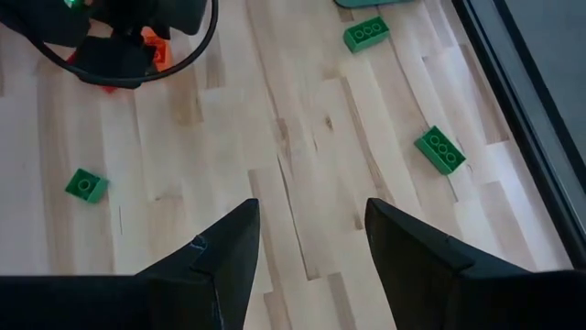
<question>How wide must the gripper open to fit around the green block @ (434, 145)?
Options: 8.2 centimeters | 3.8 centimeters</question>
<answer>3.8 centimeters</answer>
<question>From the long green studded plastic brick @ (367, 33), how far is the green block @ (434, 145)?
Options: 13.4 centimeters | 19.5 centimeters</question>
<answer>19.5 centimeters</answer>
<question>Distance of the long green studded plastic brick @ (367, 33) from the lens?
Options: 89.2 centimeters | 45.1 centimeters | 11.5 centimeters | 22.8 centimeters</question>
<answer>45.1 centimeters</answer>
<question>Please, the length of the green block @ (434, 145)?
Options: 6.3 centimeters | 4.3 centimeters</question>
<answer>6.3 centimeters</answer>
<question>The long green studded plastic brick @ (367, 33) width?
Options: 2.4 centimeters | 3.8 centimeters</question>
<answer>3.8 centimeters</answer>
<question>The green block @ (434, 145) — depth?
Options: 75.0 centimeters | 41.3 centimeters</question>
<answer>41.3 centimeters</answer>
